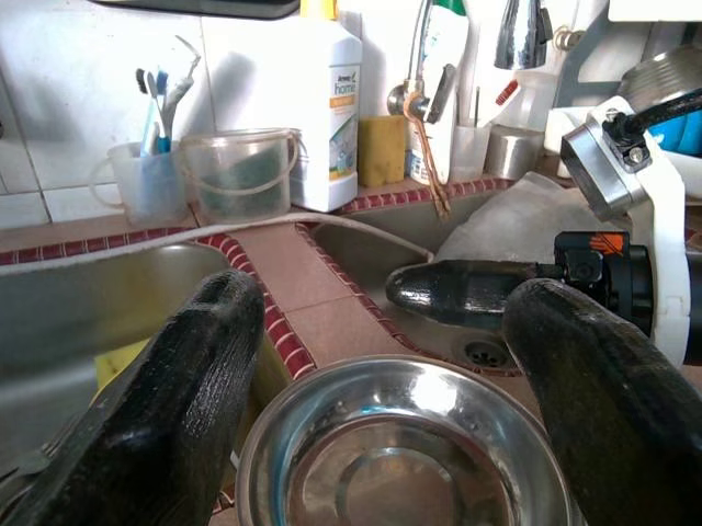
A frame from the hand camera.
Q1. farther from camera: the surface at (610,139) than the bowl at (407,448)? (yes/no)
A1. No.

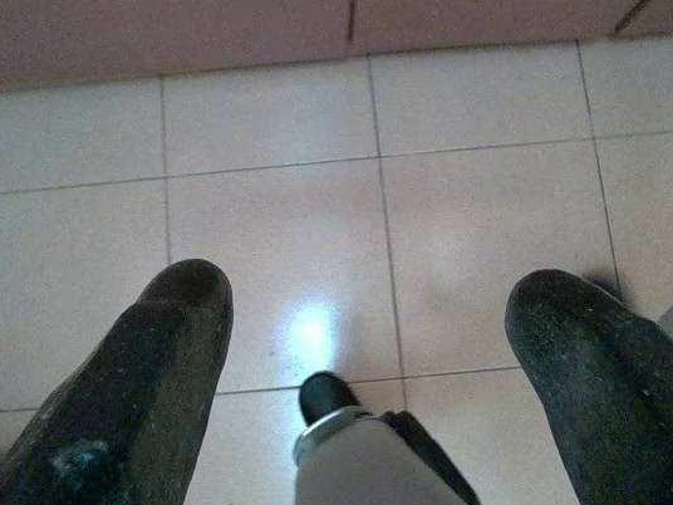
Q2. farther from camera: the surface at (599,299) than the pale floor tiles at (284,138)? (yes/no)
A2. No.

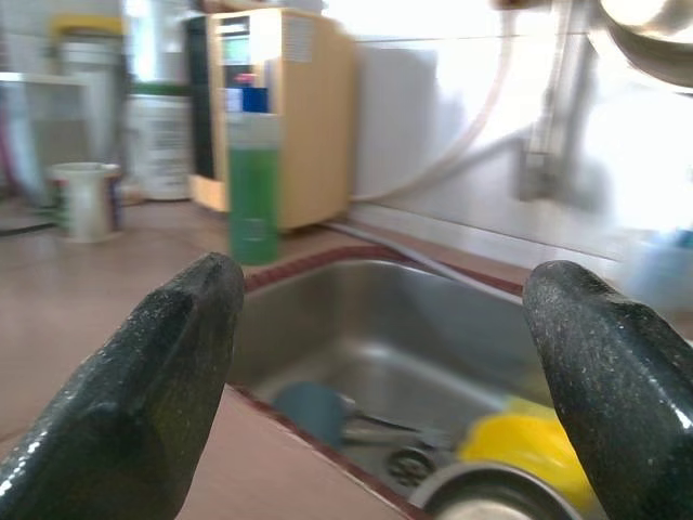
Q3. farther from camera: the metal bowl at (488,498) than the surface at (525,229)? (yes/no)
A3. No.

